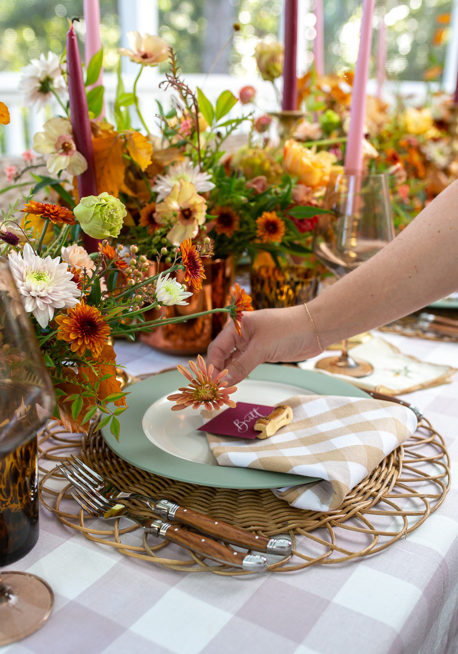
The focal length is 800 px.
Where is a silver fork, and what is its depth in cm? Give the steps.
Pixel: (173, 511)
Endpoints: (58, 465), (289, 554)
Size in the image = sqrt((289 - 58)^2 + (554 - 465)^2) = 248 px
Actual size ≈ 20.2 cm
Depth = focal length * actual size / size in the image = 800 * 20.2 / 248 = 65.2 cm
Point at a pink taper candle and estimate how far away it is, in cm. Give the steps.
Pixel: (80, 125)
Endpoints: (71, 27), (94, 250)
Size in the image = sqrt((94 - 71)^2 + (250 - 27)^2) = 224 px
Actual size ≈ 22.6 cm
Depth = focal length * actual size / size in the image = 800 * 22.6 / 224 = 80.7 cm
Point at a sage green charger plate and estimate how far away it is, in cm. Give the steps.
Pixel: (169, 418)
Endpoints: (110, 446), (365, 393)
Size in the image = sqrt((365 - 110)^2 + (446 - 393)^2) = 260 px
Actual size ≈ 25.3 cm
Depth = focal length * actual size / size in the image = 800 * 25.3 / 260 = 77.8 cm
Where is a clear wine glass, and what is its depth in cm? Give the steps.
Pixel: (352, 239)
Endpoints: (339, 372), (358, 174)
Size in the image = sqrt((358 - 339)^2 + (372 - 174)^2) = 199 px
Actual size ≈ 24.3 cm
Depth = focal length * actual size / size in the image = 800 * 24.3 / 199 = 97.7 cm
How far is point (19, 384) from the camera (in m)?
0.57
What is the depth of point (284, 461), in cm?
68.2
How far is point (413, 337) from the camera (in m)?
1.11
